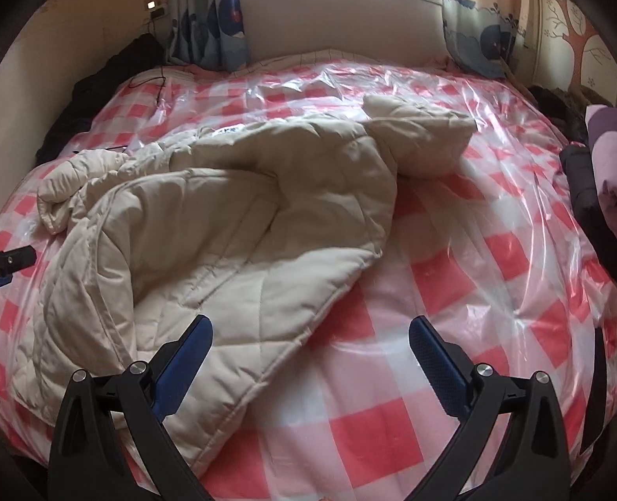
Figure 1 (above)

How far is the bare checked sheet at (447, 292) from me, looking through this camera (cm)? 18.8 cm.
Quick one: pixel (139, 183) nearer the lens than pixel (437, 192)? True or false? True.
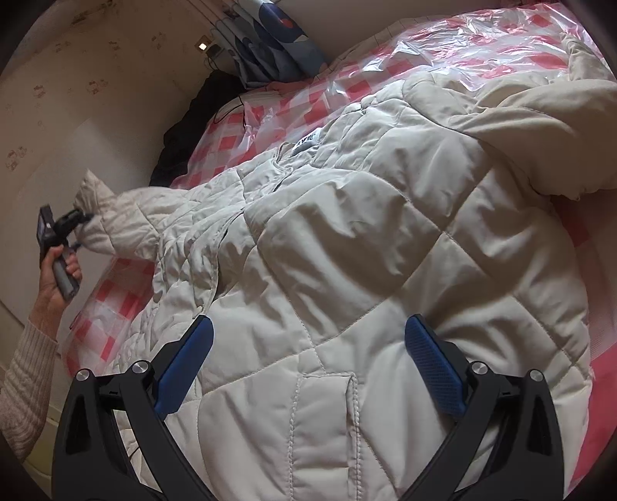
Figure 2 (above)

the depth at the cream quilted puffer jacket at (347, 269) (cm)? 14.0 cm.
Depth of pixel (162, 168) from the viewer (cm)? 72.7 cm.
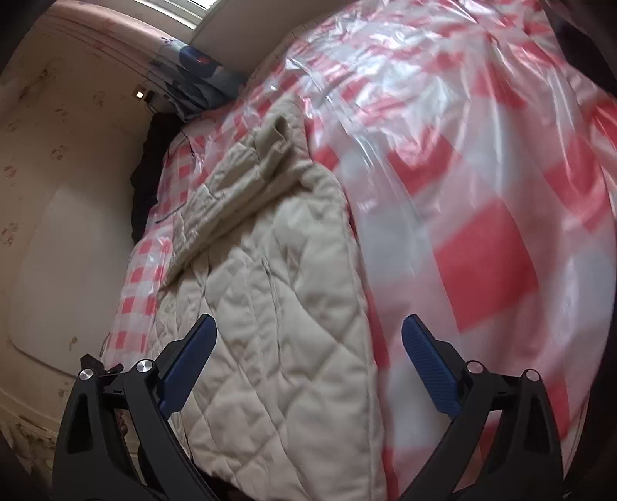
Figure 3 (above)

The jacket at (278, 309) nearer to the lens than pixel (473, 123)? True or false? False.
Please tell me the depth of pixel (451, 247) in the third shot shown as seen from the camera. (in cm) 12.1 cm.
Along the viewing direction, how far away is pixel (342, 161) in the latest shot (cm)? 24.6 cm.
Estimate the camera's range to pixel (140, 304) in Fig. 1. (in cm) 18.1 cm.
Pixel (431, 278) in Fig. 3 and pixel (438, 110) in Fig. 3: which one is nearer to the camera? Pixel (431, 278) in Fig. 3.
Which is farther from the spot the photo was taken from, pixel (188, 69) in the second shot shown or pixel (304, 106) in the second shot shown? Pixel (188, 69) in the second shot shown.
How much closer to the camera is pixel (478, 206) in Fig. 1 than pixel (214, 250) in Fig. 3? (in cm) 10.7 cm.
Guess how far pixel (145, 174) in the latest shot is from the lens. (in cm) 84.6 cm.
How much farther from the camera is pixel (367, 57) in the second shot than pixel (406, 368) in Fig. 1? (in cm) 34.5 cm.
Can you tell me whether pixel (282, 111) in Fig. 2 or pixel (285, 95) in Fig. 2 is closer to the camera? Pixel (282, 111) in Fig. 2.
